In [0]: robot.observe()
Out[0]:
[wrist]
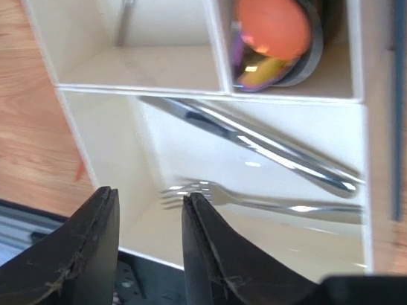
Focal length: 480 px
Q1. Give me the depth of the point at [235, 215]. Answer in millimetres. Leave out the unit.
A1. 441

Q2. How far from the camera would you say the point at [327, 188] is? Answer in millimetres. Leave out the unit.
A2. 374

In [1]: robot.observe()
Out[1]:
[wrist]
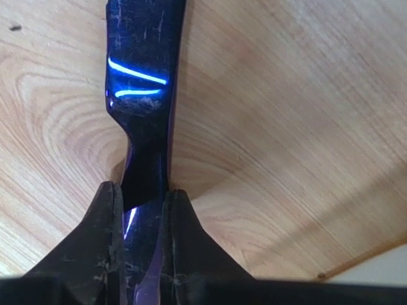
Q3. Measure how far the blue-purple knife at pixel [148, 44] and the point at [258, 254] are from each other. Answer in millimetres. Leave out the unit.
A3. 84

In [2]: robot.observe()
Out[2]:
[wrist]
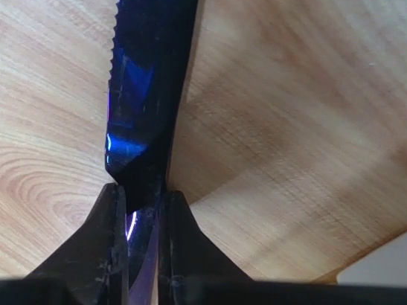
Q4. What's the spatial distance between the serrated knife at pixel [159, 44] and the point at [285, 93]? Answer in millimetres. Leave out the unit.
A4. 34

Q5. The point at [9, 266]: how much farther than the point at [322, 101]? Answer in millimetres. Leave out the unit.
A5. 61

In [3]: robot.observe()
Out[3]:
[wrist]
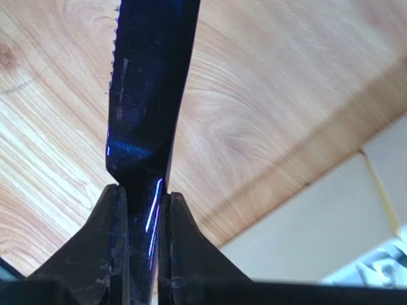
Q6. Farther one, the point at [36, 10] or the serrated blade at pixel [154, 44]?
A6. point at [36, 10]

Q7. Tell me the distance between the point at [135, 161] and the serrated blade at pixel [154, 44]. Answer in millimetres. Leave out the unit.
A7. 35

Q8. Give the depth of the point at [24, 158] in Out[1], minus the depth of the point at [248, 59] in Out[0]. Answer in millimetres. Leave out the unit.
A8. -126

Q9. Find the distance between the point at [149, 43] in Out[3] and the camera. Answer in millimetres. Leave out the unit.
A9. 116

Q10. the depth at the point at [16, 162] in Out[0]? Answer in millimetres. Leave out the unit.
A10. 609

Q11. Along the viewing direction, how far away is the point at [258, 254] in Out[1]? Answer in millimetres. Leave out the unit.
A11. 168

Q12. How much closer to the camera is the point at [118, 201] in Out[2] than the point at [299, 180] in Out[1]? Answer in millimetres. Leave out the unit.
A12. 20

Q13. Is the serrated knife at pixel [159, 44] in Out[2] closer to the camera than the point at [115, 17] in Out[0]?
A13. yes

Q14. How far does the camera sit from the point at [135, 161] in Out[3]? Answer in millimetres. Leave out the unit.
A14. 133

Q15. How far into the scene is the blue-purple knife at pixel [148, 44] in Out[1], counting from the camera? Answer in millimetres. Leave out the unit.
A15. 122

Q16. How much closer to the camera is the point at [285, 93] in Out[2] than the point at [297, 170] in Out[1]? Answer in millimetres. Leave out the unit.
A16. 21

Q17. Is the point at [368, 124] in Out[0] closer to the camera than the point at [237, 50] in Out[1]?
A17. no

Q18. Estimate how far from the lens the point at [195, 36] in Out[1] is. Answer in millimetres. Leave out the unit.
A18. 123

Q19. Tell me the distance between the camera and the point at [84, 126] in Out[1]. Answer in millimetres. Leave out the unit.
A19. 140

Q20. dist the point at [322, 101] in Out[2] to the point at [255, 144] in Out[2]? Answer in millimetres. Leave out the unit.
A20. 22

